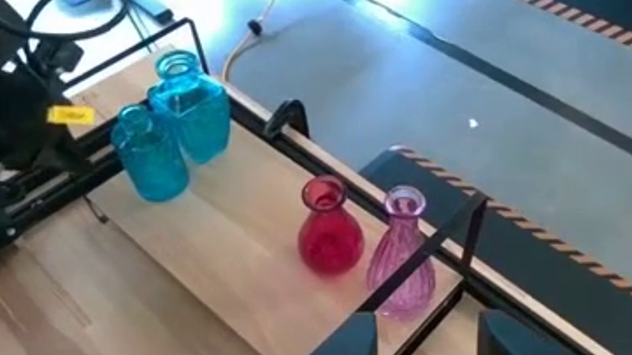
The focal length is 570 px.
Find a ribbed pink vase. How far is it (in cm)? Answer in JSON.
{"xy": [408, 208], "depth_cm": 47.1}
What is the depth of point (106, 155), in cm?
74.6
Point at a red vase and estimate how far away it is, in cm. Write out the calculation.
Position in the image: (330, 238)
Opposite edges: (302, 225), (359, 225)
Size in pixels = 359 − 302 = 57 px
Physical size ≈ 5.6 cm
Depth = focal length × physical size / size in pixels = 570 × 5.6 / 57 = 56.0 cm
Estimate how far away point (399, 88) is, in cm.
216.8
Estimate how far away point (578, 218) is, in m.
1.790
